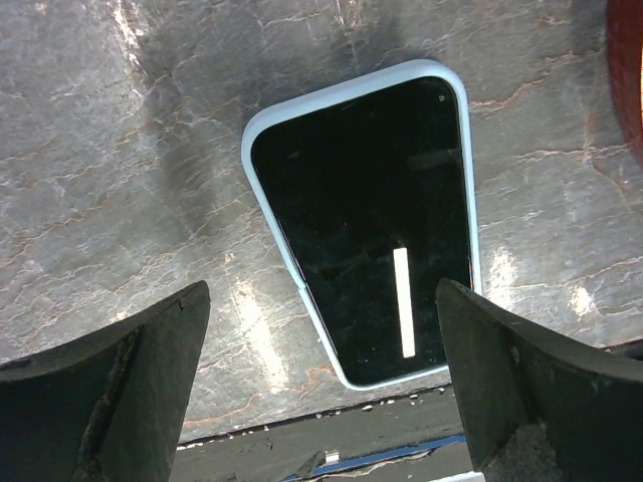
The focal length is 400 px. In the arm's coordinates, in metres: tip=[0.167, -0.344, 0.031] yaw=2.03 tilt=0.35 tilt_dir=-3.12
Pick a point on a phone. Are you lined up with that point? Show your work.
Phone: pixel (358, 165)
Where the gripper would land: (318, 274)
Error right in the picture: about 0.014 m
Error up in the picture: about 0.046 m
Picture right, in the arm's axes = (cos(yaw), sin(yaw)) = (cos(2.03), sin(2.03)) = (-0.443, 0.896)
Picture up, in the arm's axes = (-sin(yaw), cos(yaw)) = (-0.896, -0.443)
Move = error right * picture right + error up * picture up = 0.014 * (-0.443, 0.896) + 0.046 * (-0.896, -0.443) = (-0.047, -0.008) m
Goal = tip + move = (0.167, -0.344) + (-0.047, -0.008) = (0.120, -0.352) m
Distance to move = sqrt((-0.047)^2 + (-0.008)^2) = 0.048 m
Lined up (within 0.02 m)? 0.048 >= 0.02, so no
